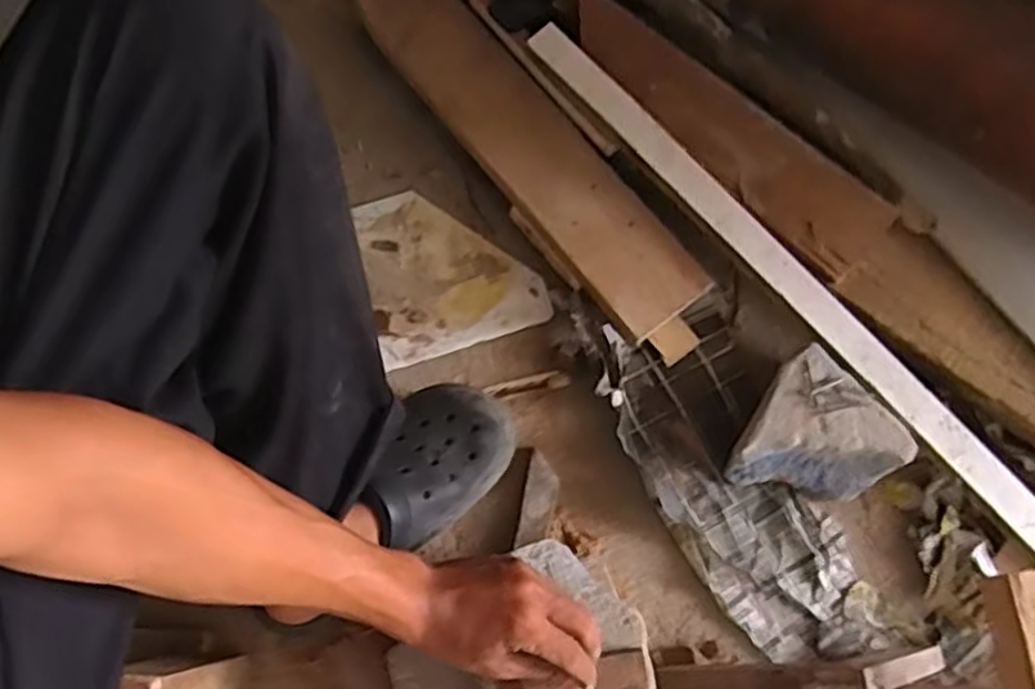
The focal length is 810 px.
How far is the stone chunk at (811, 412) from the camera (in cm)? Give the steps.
Opposite edges: (784, 364), (902, 470)
Real size ≈ 14.4 cm
Apparent size = sqrt((902 - 784)^2 + (470 - 364)^2) = 159 px
Distance from the camera = focal length * real size / apparent size = 810 * 14.4 / 159 = 73.4 cm
